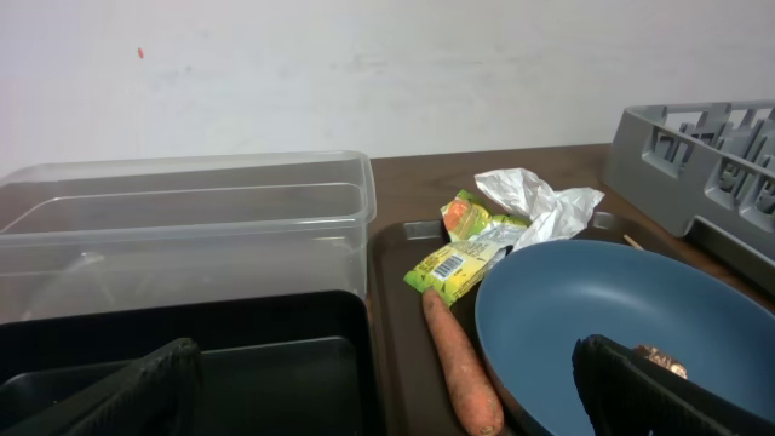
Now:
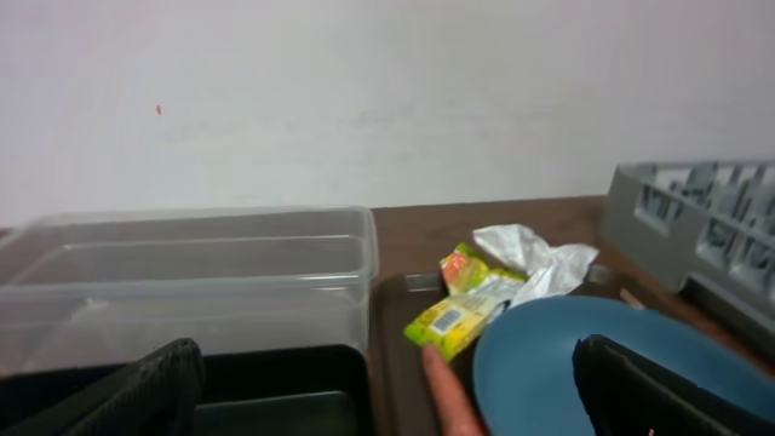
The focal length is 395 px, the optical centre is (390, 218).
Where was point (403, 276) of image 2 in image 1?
[403, 225]
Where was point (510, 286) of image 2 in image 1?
[512, 232]
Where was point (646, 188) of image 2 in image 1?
[655, 130]
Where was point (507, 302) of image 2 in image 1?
[510, 247]
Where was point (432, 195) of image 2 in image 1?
[432, 144]
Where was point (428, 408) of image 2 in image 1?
[429, 351]
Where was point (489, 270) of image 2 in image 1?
[491, 217]
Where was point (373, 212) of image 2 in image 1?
[371, 161]
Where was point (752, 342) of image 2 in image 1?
[756, 283]
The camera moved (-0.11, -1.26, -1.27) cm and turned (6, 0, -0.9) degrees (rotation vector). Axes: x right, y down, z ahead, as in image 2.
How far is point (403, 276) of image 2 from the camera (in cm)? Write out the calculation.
In image 1: (403, 225)
Lens distortion: small
Corrected for the turn = (403, 225) rotated by (-6, 0, 0.9) degrees = (403, 267)
Disparity in y = 267 − 276 = -9 px, too small to triangulate
Depth by eye ≈ 43.8 cm
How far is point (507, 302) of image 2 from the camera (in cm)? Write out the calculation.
In image 1: (510, 247)
Lens distortion: small
Corrected for the turn = (510, 247) rotated by (-6, 0, 0.9) degrees = (511, 291)
Disparity in y = 291 − 302 = -11 px
Pixels from centre = 291 − 218 = 73 px
Depth = (focal length × move down − pixels from centre × move ahead) / disparity = (395 × (-1.26) − 73 × (-1.27)) / (-11) = (-497.7 − (-92.71)) / (-11) = -404.99 / (-11) = 36.8 cm
